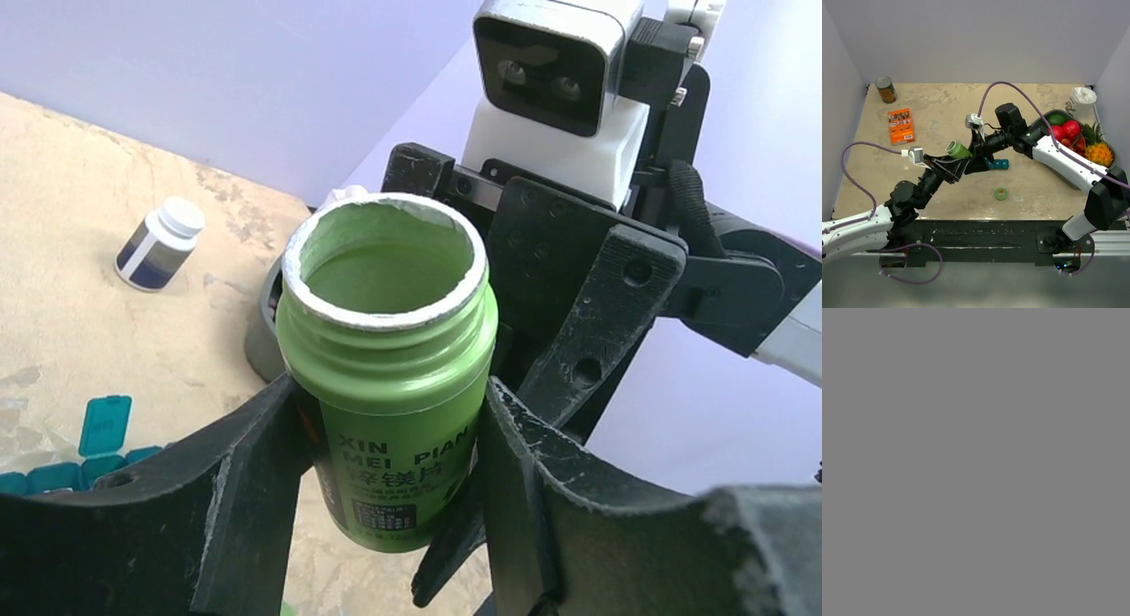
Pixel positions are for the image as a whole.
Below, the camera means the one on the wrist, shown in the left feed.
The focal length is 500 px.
### Estimate the camera's range to the white cap at x=184, y=214. (in metres)
Approximately 0.462m.

### The white cap at x=184, y=214 width? (in metres)
I'd say 0.038m.

